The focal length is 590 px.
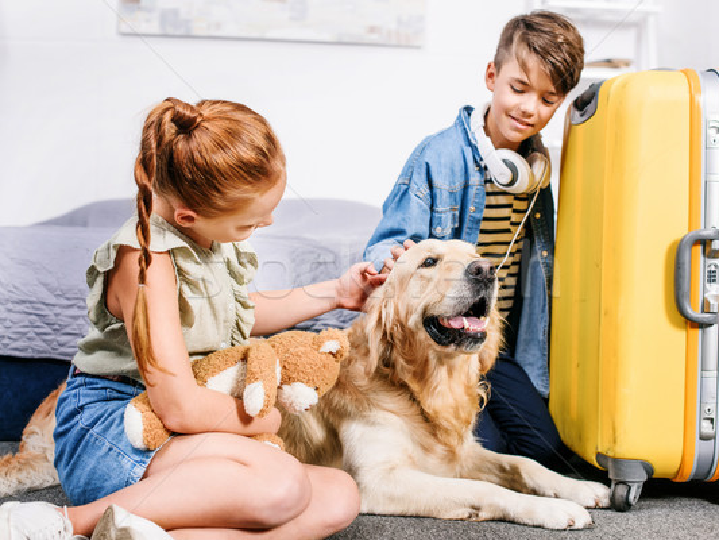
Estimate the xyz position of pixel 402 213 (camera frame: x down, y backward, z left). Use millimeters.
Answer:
(-132, -1399, -102)

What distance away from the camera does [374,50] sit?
6.76ft

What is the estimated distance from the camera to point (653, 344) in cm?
109

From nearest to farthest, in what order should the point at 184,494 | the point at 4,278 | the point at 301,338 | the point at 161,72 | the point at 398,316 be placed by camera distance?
the point at 184,494
the point at 301,338
the point at 398,316
the point at 4,278
the point at 161,72

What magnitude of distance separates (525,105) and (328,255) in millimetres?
671

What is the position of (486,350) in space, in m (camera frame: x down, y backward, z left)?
(0.18, -1.32, -0.28)

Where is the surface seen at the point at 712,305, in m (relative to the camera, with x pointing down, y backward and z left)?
(0.07, -1.07, -0.65)

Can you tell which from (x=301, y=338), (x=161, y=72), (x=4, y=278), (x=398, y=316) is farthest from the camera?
(x=161, y=72)

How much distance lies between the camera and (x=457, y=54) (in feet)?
6.76

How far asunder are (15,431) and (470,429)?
1286mm

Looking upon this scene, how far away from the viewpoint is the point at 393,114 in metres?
2.03

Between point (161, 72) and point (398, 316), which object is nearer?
point (398, 316)

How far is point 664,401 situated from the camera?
3.59 feet

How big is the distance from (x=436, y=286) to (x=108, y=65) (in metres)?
1.54

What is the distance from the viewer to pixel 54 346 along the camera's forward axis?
1.68 m

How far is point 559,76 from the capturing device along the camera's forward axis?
1.36 meters

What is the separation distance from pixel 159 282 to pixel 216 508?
0.34 metres

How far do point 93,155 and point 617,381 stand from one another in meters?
1.84

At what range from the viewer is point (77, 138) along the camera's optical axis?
2.10 meters

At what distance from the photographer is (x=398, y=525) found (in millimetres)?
1087

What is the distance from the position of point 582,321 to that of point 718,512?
0.44m

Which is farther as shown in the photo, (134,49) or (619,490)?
(134,49)

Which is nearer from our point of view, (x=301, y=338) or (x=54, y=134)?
(x=301, y=338)
